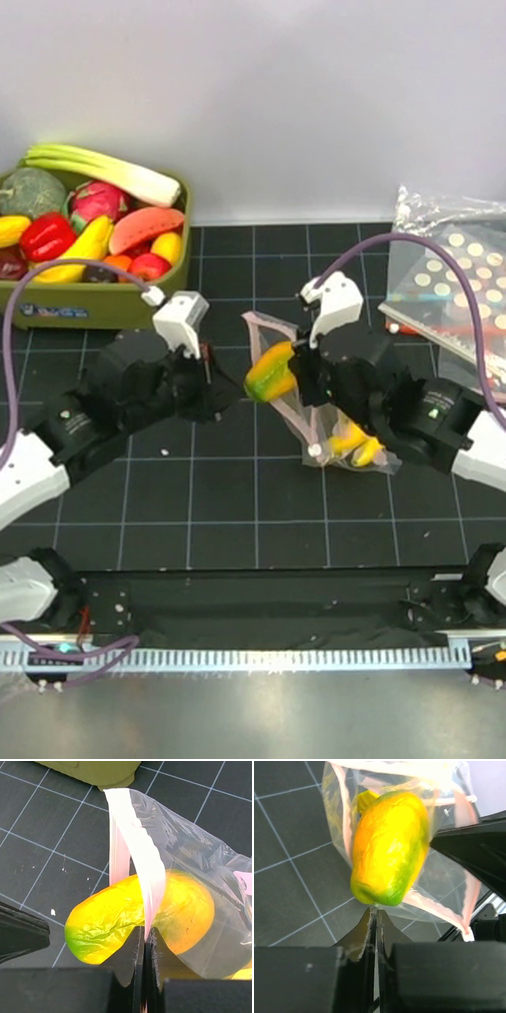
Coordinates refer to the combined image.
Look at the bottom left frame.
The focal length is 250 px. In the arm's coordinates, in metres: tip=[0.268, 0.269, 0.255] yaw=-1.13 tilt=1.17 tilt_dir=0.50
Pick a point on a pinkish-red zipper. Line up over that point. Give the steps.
Pinkish-red zipper: pixel (136, 846)
Going straight down, the gripper lands at: (170, 961)
Offset right in the image ≈ 0.000 m
Offset up in the image ≈ 0.038 m
Image right, in the arm's axes = (cos(yaw), sin(yaw)) = (cos(-1.13), sin(-1.13)) = (0.427, -0.904)
Image up, in the arm's axes = (-sin(yaw), cos(yaw)) = (0.904, 0.427)
Move = offset right · image right + offset up · image up = 0.000 · (0.427, -0.904) + 0.038 · (0.904, 0.427) = (0.034, 0.016) m
Goal = tip + move = (0.268, 0.269) + (0.034, 0.016) = (0.302, 0.285) m
Distance to move = √(0.034² + 0.016²) = 0.038 m
Lined up to begin with (within 0.02 m)? 0.038 ≥ 0.02, so no
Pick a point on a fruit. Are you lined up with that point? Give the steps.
Fruit: pixel (130, 919)
Going straight down, the gripper lands at: (170, 961)
Offset right in the image ≈ -0.011 m
Offset up in the image ≈ 0.010 m
Image right, in the arm's axes = (cos(yaw), sin(yaw)) = (cos(-1.13), sin(-1.13)) = (0.427, -0.904)
Image up, in the arm's axes = (-sin(yaw), cos(yaw)) = (0.904, 0.427)
Move = offset right · image right + offset up · image up = -0.011 · (0.427, -0.904) + 0.010 · (0.904, 0.427) = (0.004, 0.014) m
Goal = tip + move = (0.268, 0.269) + (0.004, 0.014) = (0.272, 0.283) m
Distance to move = √(0.004² + 0.014²) = 0.015 m
Lined up (within 0.02 m)? 0.015 < 0.02, so yes
